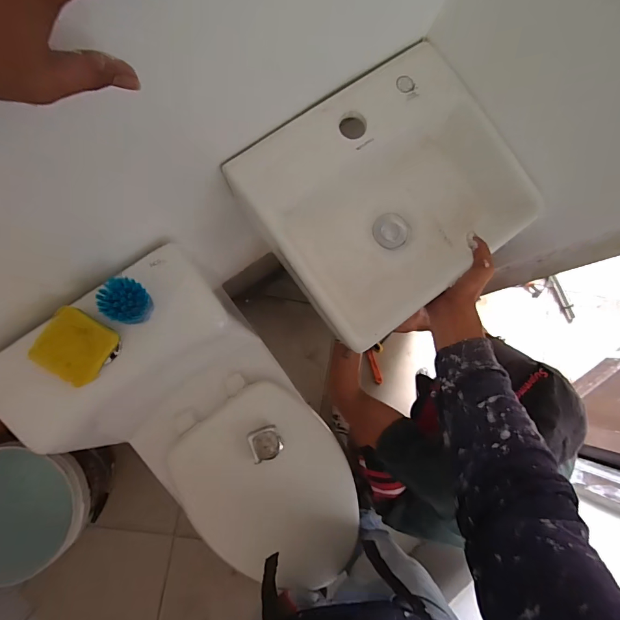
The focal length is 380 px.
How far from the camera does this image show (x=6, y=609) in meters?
1.015

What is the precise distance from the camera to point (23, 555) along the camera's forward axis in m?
0.801

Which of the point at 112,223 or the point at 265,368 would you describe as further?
the point at 265,368

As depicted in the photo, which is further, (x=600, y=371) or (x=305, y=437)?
(x=600, y=371)

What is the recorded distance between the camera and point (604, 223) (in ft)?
1.644

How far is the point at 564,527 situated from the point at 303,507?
637mm

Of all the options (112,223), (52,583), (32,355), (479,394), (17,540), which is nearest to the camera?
(479,394)

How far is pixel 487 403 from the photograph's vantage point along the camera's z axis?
40.2 centimetres

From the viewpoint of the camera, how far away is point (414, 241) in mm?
582

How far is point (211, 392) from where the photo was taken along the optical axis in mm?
827

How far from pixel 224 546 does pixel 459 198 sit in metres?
0.785

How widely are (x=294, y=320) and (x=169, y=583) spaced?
898 mm

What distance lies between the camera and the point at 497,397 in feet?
1.314

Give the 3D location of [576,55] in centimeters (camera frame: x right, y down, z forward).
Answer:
(36.2, -34.7, 51.8)

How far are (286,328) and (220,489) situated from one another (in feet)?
1.888

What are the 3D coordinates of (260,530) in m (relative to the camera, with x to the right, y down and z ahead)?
(-0.104, 0.462, 0.797)

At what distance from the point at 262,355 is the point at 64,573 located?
37.87 inches

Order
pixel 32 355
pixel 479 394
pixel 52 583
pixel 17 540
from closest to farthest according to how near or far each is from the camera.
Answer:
pixel 479 394 < pixel 32 355 < pixel 17 540 < pixel 52 583

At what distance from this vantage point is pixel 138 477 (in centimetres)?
117.0

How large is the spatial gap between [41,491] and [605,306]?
6.162ft

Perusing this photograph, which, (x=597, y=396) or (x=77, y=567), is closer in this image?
(x=77, y=567)

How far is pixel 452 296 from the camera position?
1.620 ft

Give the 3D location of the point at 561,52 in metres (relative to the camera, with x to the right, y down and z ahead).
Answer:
(0.352, -0.359, 0.532)
